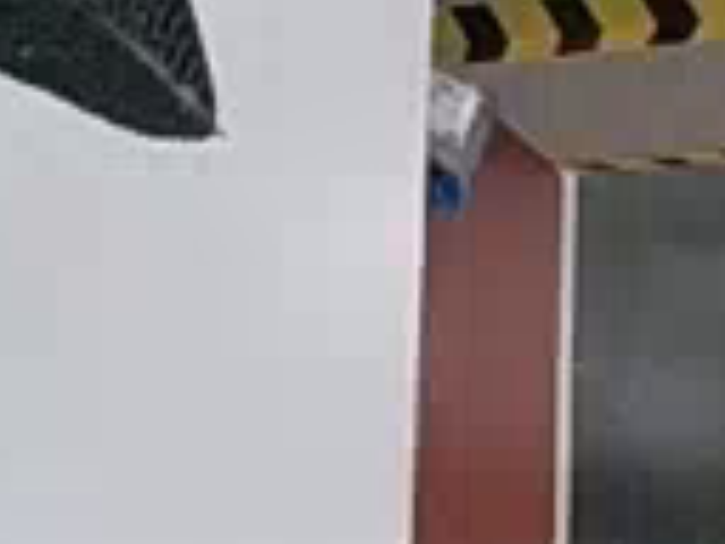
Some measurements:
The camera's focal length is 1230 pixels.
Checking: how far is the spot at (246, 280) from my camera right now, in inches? 18.9 in.
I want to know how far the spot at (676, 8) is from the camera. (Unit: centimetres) 226.0 cm.
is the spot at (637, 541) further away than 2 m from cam Yes.
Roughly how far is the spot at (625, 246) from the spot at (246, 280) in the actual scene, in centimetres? 339.7 cm.
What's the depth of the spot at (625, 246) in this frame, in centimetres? 376.9 cm.
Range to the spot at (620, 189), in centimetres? 370.8 cm.
